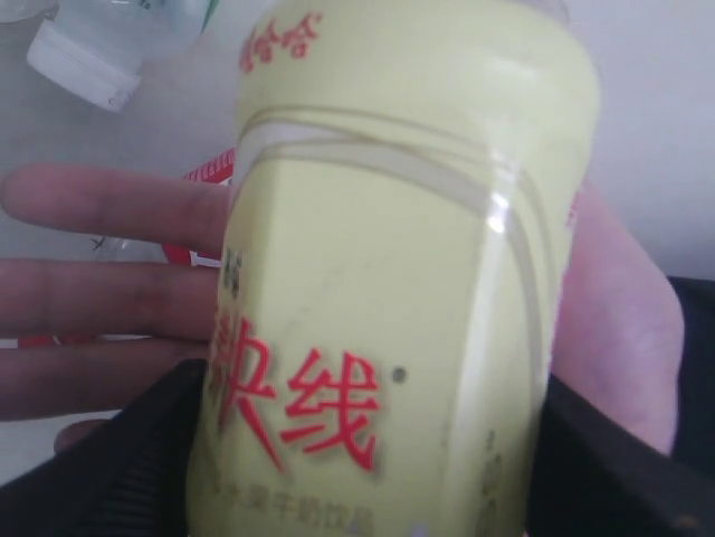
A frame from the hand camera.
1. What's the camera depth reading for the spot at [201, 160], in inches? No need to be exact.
Depth: 11 inches.
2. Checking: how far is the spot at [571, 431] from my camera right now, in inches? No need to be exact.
Around 3 inches.
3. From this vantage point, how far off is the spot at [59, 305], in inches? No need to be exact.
I'd say 5 inches.
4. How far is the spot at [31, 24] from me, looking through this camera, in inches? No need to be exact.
I'd estimate 11 inches.
